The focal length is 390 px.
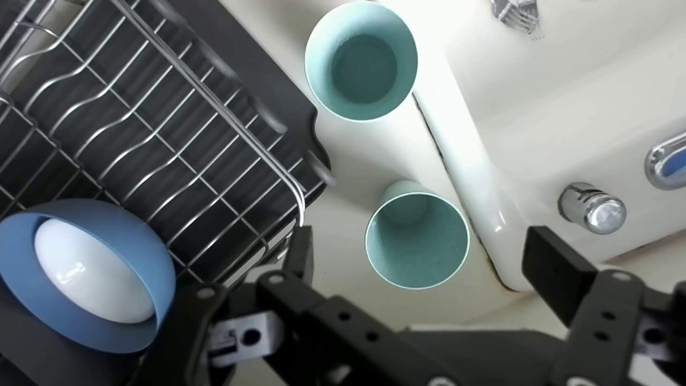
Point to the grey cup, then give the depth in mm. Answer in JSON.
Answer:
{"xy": [418, 246], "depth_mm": 410}

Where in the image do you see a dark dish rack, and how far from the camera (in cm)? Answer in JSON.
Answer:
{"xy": [177, 134], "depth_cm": 40.5}

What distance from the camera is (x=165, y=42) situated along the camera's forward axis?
1.267ft

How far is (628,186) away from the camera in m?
0.427

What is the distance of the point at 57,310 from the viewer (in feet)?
1.305

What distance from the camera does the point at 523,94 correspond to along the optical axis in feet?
1.924

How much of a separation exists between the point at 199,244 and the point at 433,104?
0.968 ft

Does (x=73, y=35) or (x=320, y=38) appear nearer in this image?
(x=320, y=38)

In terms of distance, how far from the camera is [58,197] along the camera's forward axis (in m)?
0.429

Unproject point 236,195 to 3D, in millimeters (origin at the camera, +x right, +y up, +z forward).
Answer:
(-117, 0, 419)

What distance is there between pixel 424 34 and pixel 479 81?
0.730ft

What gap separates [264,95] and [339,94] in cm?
9.0

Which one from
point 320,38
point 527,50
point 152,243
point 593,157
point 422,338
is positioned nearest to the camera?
point 422,338

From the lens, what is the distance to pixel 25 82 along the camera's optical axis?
1.304 ft

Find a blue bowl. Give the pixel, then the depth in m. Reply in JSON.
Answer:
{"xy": [134, 241], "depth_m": 0.355}

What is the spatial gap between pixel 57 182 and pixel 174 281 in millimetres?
172

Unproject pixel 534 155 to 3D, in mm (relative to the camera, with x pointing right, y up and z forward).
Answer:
(204, 43, 427)

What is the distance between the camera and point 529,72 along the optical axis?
58.2 cm

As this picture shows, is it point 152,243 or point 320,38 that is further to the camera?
point 152,243

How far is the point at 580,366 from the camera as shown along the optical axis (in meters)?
0.073
